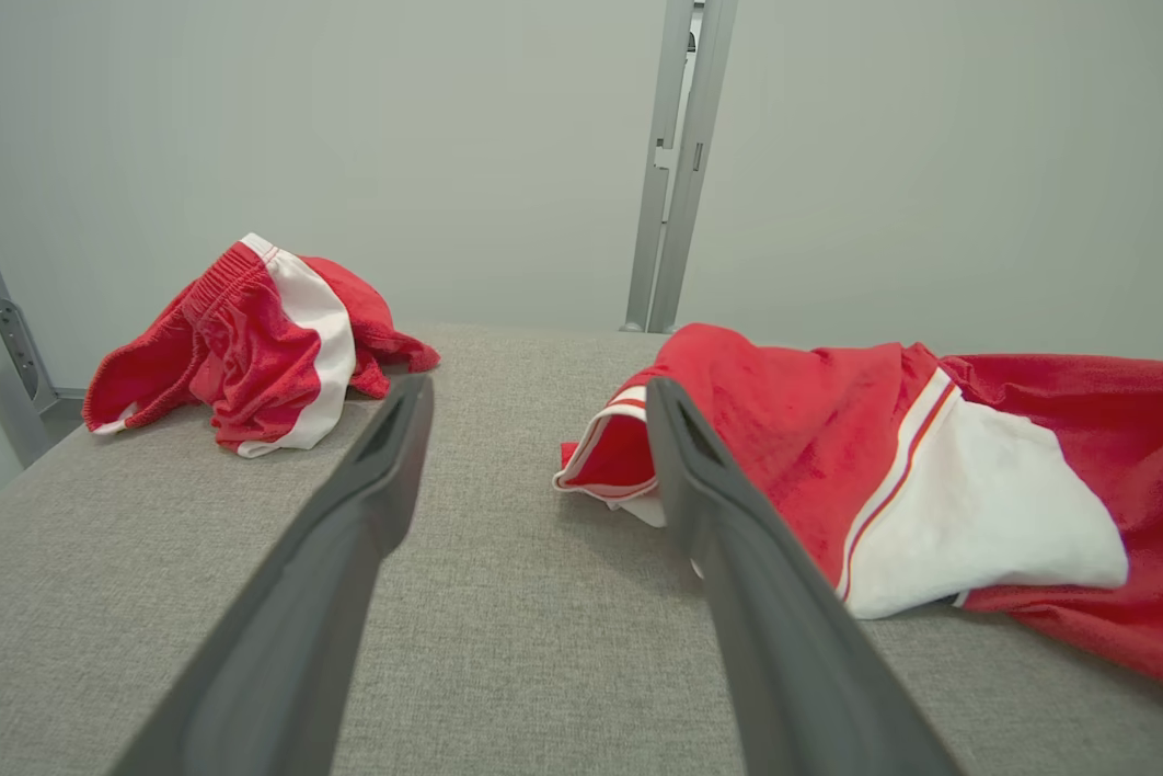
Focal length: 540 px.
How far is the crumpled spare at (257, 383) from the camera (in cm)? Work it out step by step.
Physical span ≈ 10.9 cm
Endpoints: (179, 295), (311, 445)
Span in the image = sqrt((311 - 179)^2 + (445 - 295)^2) = 200 px
Distance from the camera = focal length * physical span / span in the image = 540 * 10.9 / 200 = 29.4 cm
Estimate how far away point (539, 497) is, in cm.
28.8
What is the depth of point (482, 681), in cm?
20.7
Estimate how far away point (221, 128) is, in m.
0.710
